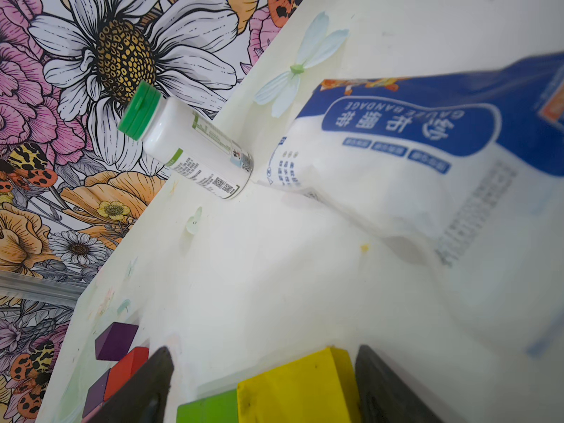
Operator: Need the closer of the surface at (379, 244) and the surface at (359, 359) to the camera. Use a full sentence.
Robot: Looking at the surface at (379, 244) and the surface at (359, 359), the camera sits closer to the surface at (359, 359).
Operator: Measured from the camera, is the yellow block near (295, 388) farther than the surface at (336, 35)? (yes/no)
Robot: no
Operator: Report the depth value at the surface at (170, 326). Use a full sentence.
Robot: The distance between the camera and the surface at (170, 326) comes out to 22.1 centimetres.
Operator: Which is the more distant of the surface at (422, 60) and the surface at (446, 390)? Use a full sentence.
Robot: Depth comparison of the surface at (422, 60) and the surface at (446, 390): the farther is the surface at (422, 60).
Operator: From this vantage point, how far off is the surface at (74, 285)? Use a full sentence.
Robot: From where the picture was taken, the surface at (74, 285) is about 63.5 centimetres away.
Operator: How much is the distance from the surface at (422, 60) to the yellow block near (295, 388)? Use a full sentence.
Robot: The vector from the surface at (422, 60) to the yellow block near (295, 388) has a length of 17.4 centimetres.
